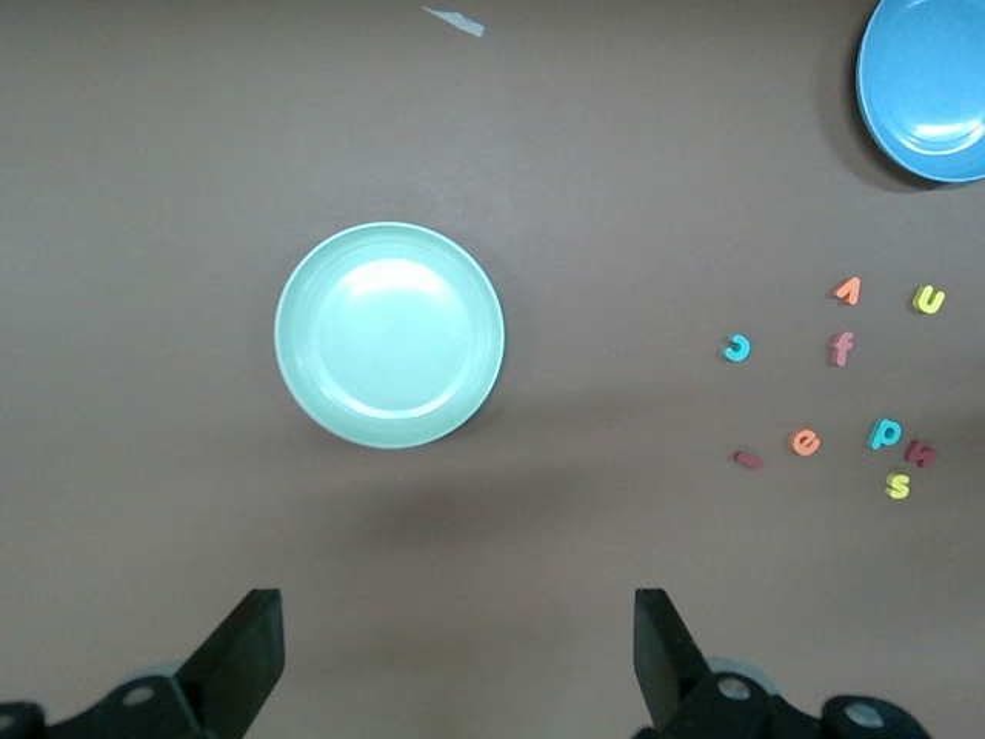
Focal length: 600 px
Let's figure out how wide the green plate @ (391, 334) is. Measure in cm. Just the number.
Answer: 19.9
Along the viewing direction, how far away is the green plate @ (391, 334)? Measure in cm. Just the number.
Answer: 53.8
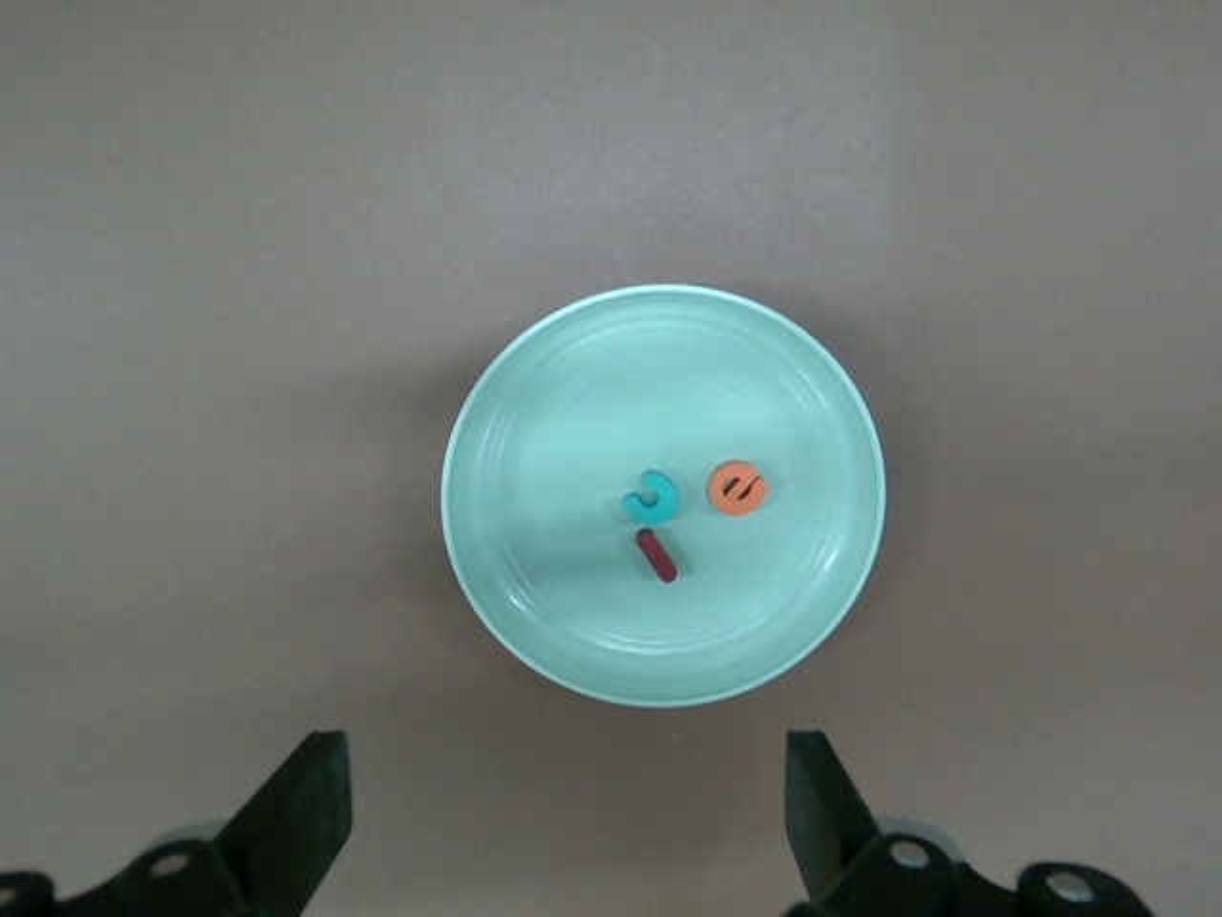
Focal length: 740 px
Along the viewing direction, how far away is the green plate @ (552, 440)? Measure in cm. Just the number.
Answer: 34.0
